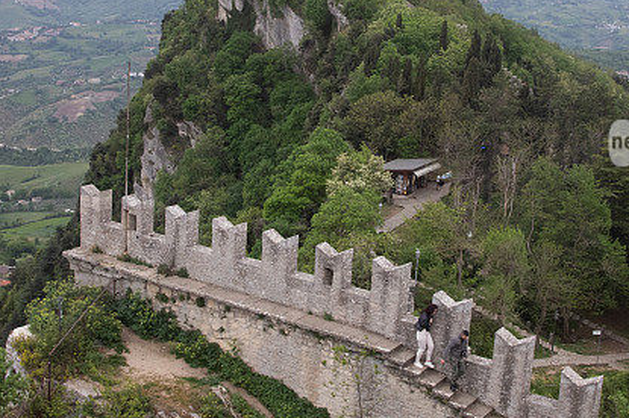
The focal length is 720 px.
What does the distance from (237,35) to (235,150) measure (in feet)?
59.0

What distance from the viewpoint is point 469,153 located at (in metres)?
31.9

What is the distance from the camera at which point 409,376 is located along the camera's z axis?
15.0 meters

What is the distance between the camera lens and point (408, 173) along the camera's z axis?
35.4 metres

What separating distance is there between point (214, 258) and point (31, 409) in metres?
5.24

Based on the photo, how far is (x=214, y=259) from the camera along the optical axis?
1792 cm

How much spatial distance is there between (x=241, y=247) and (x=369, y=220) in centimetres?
871

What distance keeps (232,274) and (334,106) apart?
2827cm

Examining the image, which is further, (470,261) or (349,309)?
(470,261)

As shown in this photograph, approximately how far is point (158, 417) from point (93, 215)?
6602 mm

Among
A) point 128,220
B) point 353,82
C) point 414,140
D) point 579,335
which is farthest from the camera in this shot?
point 353,82

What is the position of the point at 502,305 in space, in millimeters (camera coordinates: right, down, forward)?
(5378, 2713, 20689)

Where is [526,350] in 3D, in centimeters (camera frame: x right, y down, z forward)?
(410, 271, 1404)

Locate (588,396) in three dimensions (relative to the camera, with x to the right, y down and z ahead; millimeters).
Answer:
(5065, 3422, 13457)

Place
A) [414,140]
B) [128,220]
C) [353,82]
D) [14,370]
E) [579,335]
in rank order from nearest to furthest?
[14,370] → [128,220] → [579,335] → [414,140] → [353,82]

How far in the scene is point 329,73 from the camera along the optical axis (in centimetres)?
5586

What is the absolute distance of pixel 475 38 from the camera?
140 ft

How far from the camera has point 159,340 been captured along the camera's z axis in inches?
719

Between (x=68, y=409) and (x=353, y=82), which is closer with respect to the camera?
(x=68, y=409)

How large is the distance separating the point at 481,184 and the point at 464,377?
1804cm

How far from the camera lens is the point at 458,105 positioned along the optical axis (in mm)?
36834

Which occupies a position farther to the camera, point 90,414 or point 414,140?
point 414,140

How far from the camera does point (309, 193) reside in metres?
32.2
